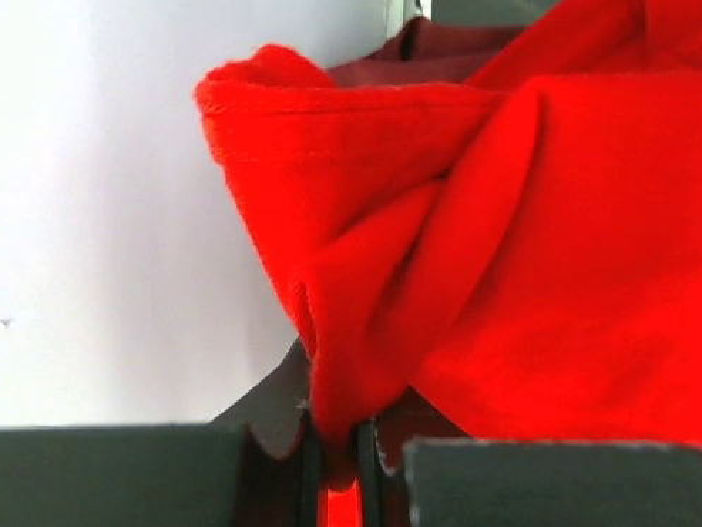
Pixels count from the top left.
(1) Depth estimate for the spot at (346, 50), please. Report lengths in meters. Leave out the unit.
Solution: 0.272
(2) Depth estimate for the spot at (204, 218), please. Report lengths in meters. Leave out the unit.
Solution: 0.220
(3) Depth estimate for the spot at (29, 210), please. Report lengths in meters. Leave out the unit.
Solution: 0.166
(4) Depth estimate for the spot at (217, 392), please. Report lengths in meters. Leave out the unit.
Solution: 0.238
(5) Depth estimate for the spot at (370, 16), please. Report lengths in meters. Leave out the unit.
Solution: 0.279
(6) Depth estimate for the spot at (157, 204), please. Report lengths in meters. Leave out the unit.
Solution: 0.202
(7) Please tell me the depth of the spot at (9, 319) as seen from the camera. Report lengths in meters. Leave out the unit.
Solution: 0.167
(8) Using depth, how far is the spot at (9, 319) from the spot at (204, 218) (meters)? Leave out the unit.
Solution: 0.078
